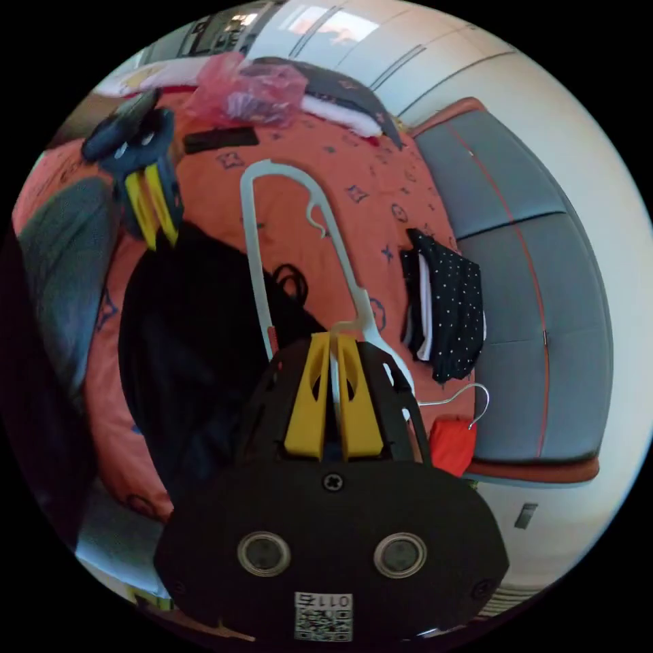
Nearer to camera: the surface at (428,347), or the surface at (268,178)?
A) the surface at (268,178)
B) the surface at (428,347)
A
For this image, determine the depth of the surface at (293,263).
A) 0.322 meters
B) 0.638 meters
A
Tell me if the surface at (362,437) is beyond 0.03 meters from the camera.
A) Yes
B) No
A
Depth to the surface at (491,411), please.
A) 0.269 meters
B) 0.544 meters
B
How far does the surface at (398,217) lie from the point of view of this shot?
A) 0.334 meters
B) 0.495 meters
B
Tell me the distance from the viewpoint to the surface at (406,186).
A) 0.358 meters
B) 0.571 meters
B
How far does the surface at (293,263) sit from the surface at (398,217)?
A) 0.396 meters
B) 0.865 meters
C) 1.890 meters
A
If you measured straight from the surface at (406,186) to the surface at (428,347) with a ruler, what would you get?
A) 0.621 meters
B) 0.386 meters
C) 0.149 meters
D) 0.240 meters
A
